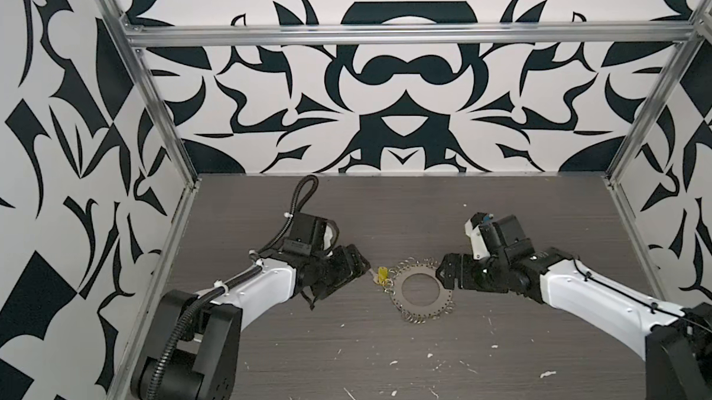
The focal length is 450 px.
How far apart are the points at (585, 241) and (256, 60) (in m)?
0.899
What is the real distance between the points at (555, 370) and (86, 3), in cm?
116.1
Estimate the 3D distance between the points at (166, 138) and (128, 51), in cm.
23.9
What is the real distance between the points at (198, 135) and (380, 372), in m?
0.765
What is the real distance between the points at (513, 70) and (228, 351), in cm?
87.5
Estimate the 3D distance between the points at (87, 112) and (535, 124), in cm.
100.7
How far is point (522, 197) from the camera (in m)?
1.259
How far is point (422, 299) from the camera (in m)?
0.986
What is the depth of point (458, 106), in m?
1.119
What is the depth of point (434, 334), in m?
0.941
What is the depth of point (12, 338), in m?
0.674
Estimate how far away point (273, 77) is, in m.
1.045
